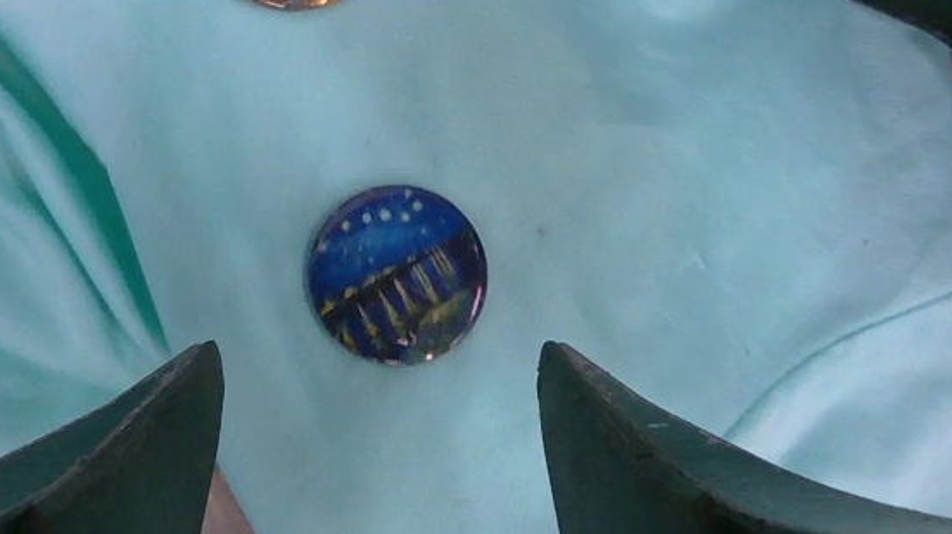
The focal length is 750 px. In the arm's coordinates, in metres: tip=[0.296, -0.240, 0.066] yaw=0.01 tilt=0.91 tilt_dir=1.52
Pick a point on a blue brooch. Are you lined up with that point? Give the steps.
Blue brooch: at (396, 267)
Where the gripper would land if it went straight down: (371, 352)
Error right in the picture: about 0.006 m
Error up in the picture: about 0.020 m
Picture right, in the arm's axes = (cos(yaw), sin(yaw)) = (cos(0.01), sin(0.01)) = (1.000, 0.010)
Picture up, in the arm's axes = (-sin(yaw), cos(yaw)) = (-0.010, 1.000)
Move = error right * picture right + error up * picture up = 0.006 * (1.000, 0.010) + 0.020 * (-0.010, 1.000) = (0.006, 0.020) m
Goal = tip + move = (0.296, -0.240) + (0.006, 0.020) = (0.302, -0.220) m
Distance to move = sqrt(0.006^2 + 0.020^2) = 0.021 m
Lined up (within 0.02 m)? 0.021 >= 0.02, so no
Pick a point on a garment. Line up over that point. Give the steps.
Garment: at (9, 151)
Where the gripper would land if it went straight down: (371, 352)
Error right in the picture: about -0.079 m
Error up in the picture: about 0.044 m
Picture right, in the arm's axes = (cos(yaw), sin(yaw)) = (cos(0.01), sin(0.01)) = (1.000, 0.010)
Picture up, in the arm's axes = (-sin(yaw), cos(yaw)) = (-0.010, 1.000)
Move = error right * picture right + error up * picture up = -0.079 * (1.000, 0.010) + 0.044 * (-0.010, 1.000) = (-0.079, 0.043) m
Goal = tip + move = (0.296, -0.240) + (-0.079, 0.043) = (0.217, -0.197) m
Distance to move = sqrt((-0.079)^2 + 0.043^2) = 0.090 m
Already lined up (within 0.02 m)? 0.090 >= 0.02, so no
